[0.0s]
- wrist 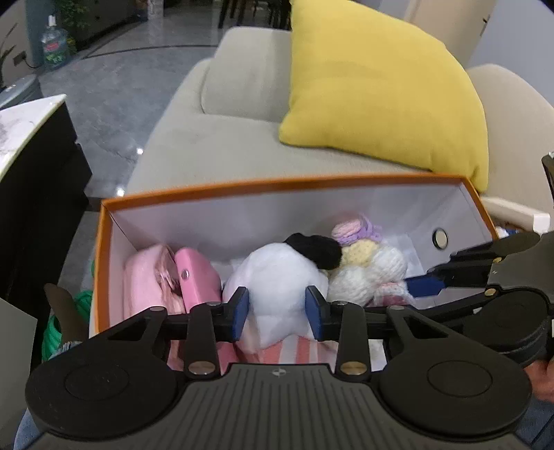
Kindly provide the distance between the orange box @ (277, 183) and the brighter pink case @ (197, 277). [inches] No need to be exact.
3in.
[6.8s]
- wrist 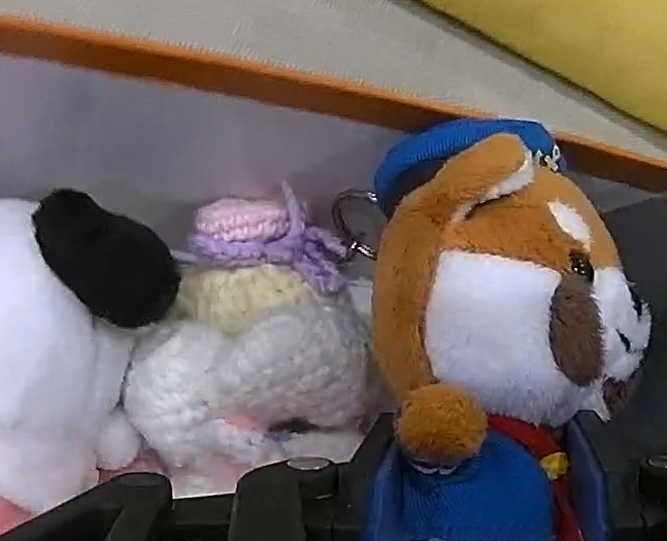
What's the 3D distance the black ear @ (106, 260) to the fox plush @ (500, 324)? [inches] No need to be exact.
4in.
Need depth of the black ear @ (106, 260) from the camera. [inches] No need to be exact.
7in.
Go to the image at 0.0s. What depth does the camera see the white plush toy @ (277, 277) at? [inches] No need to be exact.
5in.
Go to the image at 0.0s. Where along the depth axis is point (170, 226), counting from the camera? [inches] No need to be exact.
7in.
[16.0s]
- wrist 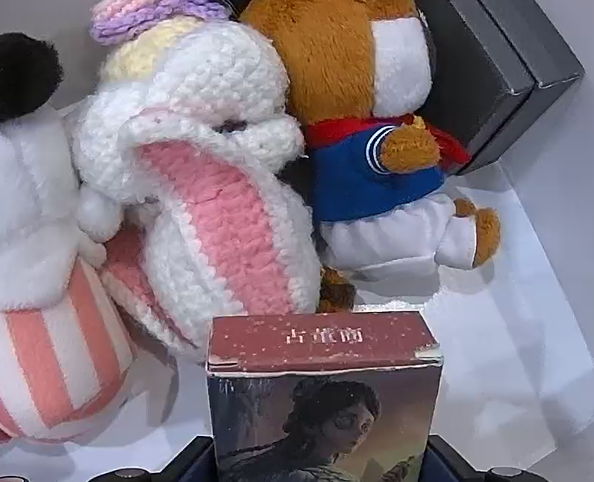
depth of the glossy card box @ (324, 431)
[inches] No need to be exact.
4in.
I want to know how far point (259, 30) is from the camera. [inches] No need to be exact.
6in.
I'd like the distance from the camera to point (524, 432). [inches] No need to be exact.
8in.
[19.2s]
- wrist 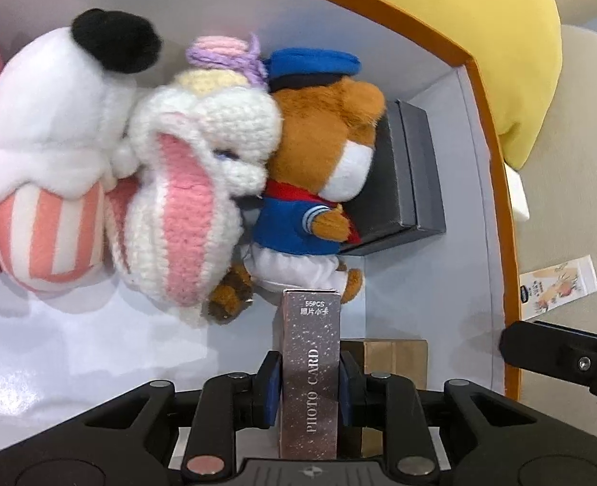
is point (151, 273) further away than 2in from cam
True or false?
True.
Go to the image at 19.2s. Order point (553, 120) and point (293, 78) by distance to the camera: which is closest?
Point (293, 78).
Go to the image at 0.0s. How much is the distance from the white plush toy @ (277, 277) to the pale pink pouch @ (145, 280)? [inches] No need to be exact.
4in.
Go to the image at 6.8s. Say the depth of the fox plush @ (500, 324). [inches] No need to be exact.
5in.
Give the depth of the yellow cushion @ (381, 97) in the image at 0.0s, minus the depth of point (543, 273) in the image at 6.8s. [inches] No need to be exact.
7in.
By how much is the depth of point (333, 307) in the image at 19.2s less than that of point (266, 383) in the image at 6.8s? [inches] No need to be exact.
2in.
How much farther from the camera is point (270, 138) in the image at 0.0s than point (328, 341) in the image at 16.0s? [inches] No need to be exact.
9in.
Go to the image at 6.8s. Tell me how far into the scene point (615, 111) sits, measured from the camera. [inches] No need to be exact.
15in.
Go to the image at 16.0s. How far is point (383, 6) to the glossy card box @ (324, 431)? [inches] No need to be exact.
5in.
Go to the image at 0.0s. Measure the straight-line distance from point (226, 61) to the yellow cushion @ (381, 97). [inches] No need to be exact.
11in.
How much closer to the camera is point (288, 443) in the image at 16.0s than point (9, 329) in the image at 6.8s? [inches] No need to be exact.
2in.
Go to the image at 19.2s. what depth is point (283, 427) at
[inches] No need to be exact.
5in.
